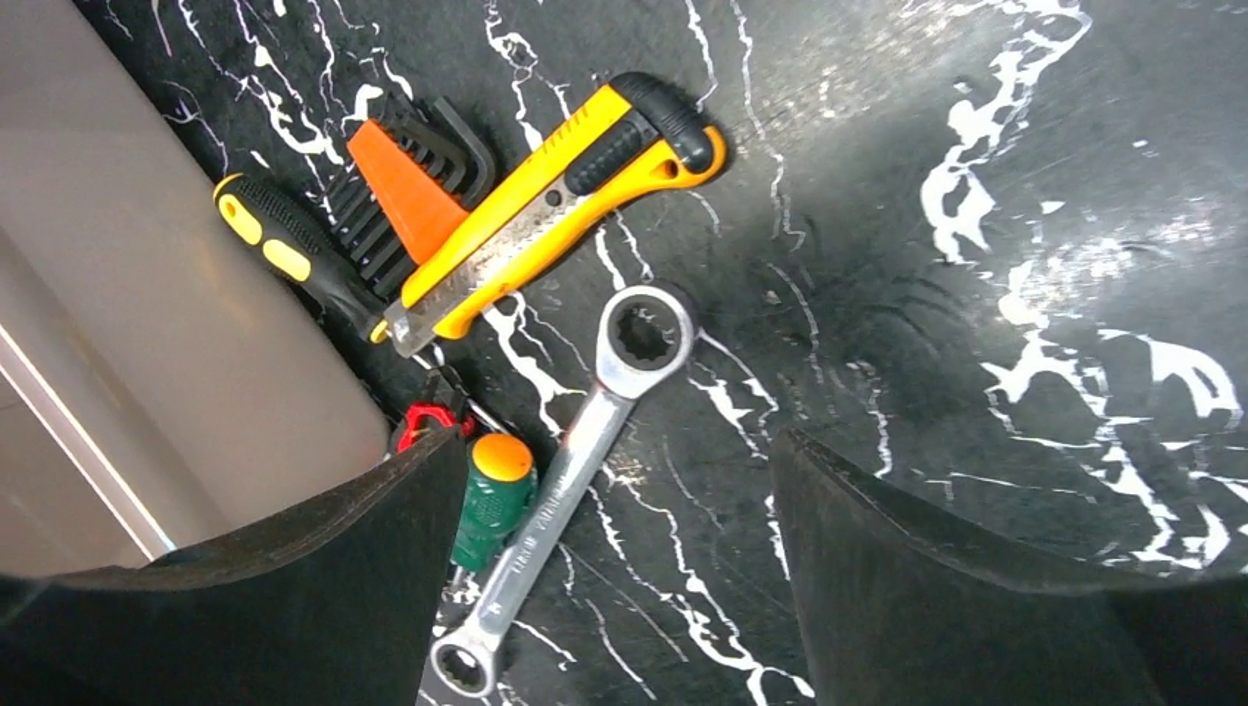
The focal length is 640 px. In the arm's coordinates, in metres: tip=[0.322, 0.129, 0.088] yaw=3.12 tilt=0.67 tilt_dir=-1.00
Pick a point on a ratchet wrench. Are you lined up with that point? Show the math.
Ratchet wrench: pixel (648, 324)
Spot straight below the gripper: (707, 347)
Offset right in the picture ≈ -0.021 m
Offset up in the picture ≈ 0.007 m
Picture right, in the arm's axes = (cos(yaw), sin(yaw)) = (cos(3.12), sin(3.12)) = (-1.000, 0.022)
Picture up, in the arm's axes = (-sin(yaw), cos(yaw)) = (-0.022, -1.000)
Move = offset right * picture right + offset up * picture up = -0.021 * (-1.000, 0.022) + 0.007 * (-0.022, -1.000) = (0.021, -0.007) m
Goal = tip + move = (0.322, 0.129) + (0.021, -0.007) = (0.343, 0.122) m
Length of the move = sqrt(0.021^2 + (-0.007)^2) = 0.022 m
Lined up (within 0.02 m)? 0.022 >= 0.02, so no
